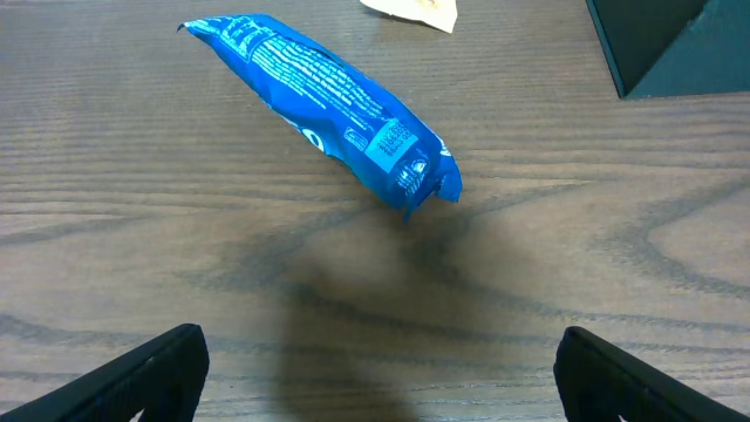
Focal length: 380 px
[INFO] finger-to-blue packet gap (mm): 136
